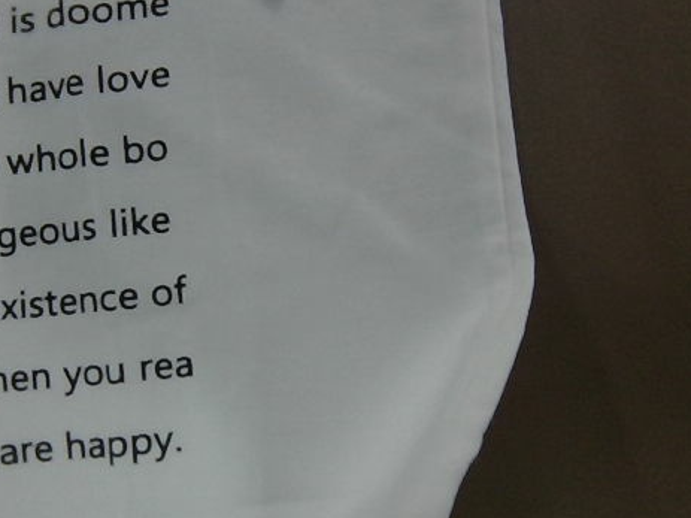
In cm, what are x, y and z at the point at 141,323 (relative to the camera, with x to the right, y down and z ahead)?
(-6.3, 2.0, 20.9)

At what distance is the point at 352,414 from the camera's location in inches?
8.13

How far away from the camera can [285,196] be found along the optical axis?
0.690 feet

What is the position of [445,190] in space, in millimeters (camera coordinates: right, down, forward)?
(30, -21, 210)

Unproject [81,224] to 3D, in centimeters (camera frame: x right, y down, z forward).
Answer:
(-8.2, -1.1, 21.1)

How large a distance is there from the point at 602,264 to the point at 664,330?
0.026 meters

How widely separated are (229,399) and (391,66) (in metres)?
0.113

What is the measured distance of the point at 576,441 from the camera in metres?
0.208

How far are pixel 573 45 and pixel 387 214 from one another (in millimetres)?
76

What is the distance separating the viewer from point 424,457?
0.617 ft

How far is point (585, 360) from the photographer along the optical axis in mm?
209

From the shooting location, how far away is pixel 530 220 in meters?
0.211

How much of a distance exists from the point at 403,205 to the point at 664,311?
0.272ft

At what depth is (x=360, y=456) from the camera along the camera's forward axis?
0.204 metres

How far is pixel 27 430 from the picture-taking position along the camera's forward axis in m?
0.209

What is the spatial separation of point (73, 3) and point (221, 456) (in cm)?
14.9

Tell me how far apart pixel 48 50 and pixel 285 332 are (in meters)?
0.116

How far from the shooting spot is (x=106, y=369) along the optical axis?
0.209 metres
